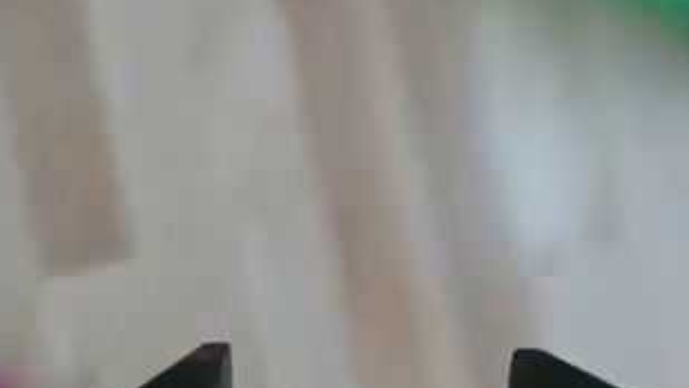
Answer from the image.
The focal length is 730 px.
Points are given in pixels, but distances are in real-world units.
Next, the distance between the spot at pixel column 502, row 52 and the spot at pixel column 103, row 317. 21.8 centimeters
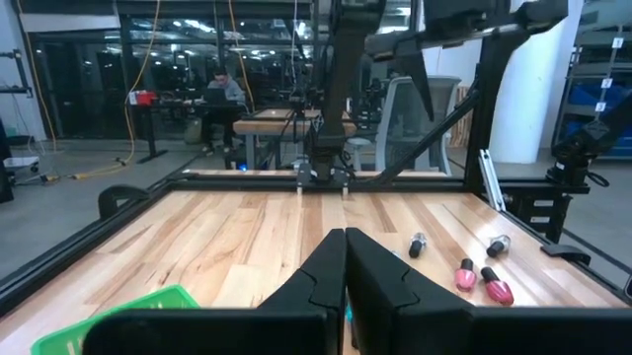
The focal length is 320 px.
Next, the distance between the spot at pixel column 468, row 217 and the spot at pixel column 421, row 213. 9.2 centimeters
